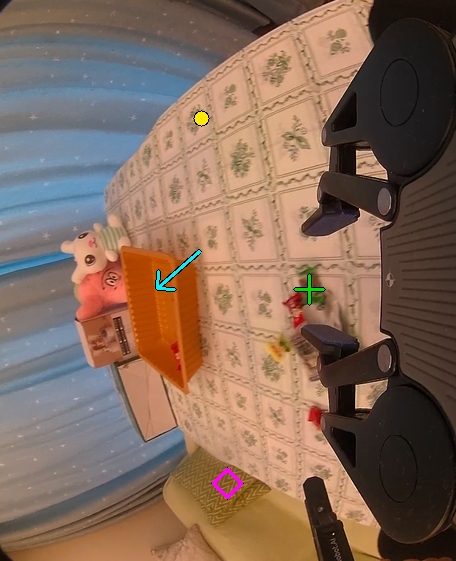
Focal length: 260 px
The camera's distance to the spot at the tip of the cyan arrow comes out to 60.3 cm.
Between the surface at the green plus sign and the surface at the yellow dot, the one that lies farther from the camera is the surface at the yellow dot.
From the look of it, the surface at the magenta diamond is 105.8 cm from the camera.
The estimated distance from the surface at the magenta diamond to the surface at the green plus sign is 126.9 cm.
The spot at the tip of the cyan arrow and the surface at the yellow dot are 38.0 cm apart.
